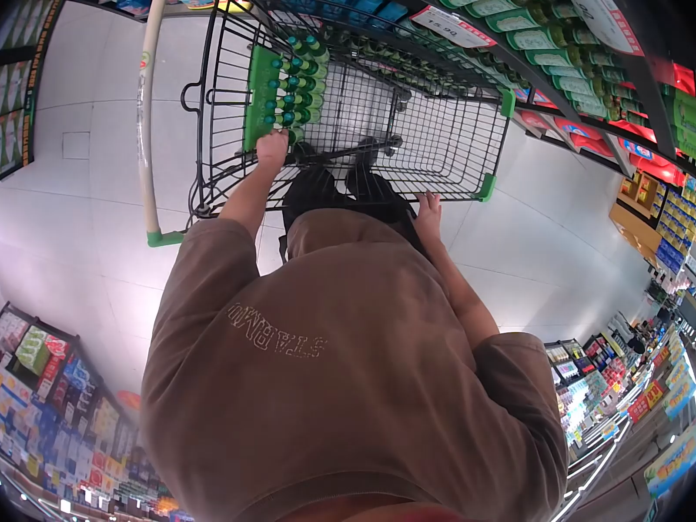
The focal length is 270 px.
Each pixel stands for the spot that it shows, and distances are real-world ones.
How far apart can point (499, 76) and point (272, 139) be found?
2.015 feet

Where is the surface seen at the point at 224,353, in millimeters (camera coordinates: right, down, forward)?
(-102, 77, 197)

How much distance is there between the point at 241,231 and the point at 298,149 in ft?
1.704

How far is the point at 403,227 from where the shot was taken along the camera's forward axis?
1.894ft

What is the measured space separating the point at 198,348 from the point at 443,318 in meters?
0.318

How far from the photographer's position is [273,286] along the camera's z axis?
29.4 centimetres

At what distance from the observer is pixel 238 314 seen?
0.768 ft

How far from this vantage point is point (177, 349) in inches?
7.12

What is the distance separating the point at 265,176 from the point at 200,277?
287 millimetres

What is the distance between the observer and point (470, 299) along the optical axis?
1.466 feet

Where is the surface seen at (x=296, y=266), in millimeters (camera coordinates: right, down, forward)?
(-65, 7, 333)

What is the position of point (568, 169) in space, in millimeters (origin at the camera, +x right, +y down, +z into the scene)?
(1618, -659, 1369)

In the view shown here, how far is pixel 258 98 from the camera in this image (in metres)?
0.520

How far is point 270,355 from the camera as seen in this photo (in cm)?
22.0

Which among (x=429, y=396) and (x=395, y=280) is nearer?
(x=429, y=396)

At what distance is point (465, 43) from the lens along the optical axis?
347 millimetres

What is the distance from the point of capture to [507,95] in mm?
519

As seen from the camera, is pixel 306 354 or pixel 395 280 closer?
pixel 306 354

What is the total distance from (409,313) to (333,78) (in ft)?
2.509

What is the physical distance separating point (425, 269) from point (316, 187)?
83.3 cm
